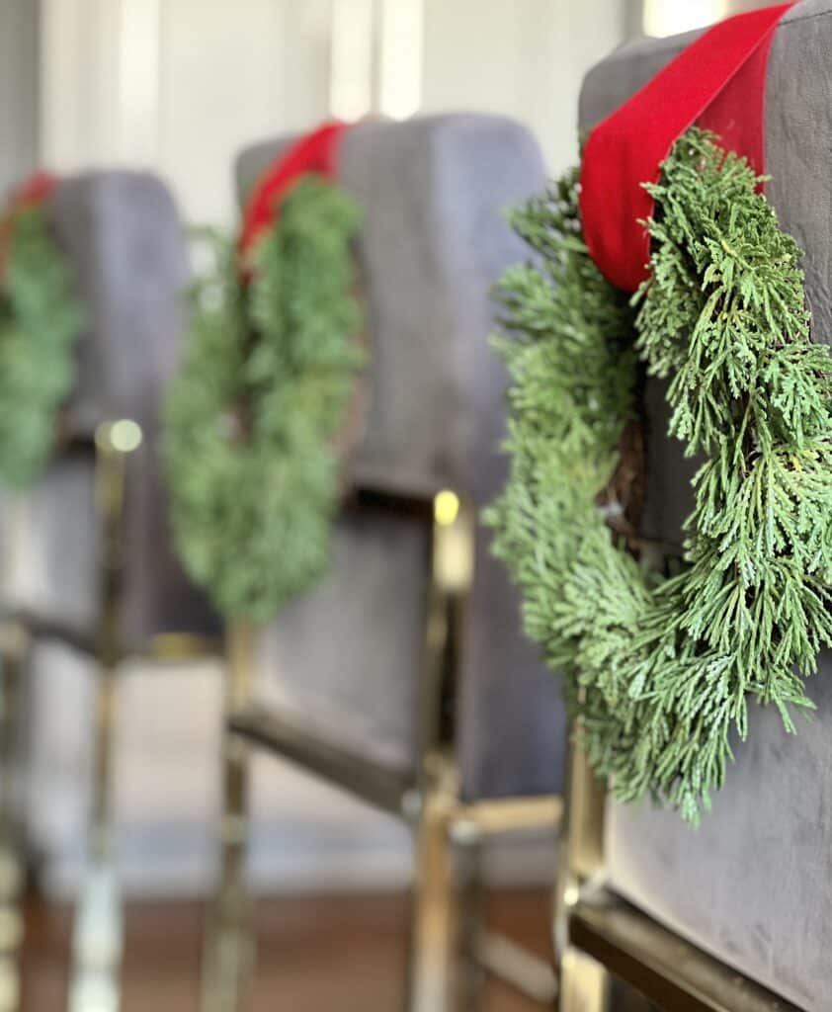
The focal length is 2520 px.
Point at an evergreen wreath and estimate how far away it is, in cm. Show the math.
Position in the image: (267, 405)
Opposite edges: (231, 615), (303, 177)
Size in the image = sqrt((303 - 231)^2 + (615 - 177)^2) = 444 px
Physical size: about 32.0 cm
Distance from the camera = focal length * physical size / size in the image = 2520 * 32.0 / 444 = 181.6 cm
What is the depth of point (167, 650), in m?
2.202
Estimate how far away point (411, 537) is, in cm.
175.1
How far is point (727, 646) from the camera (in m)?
1.216
